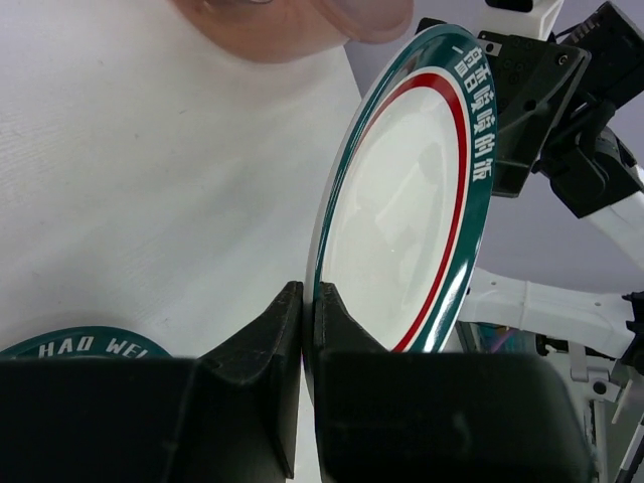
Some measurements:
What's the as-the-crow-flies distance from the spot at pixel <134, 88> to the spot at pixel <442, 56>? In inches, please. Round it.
11 in
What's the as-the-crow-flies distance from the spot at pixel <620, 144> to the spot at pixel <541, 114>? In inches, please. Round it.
6 in
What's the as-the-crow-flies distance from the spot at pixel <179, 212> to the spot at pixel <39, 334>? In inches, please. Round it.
6 in
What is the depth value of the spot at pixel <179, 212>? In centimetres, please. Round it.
37 cm
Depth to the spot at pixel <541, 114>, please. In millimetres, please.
264 mm
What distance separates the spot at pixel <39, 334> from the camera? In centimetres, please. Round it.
27 cm
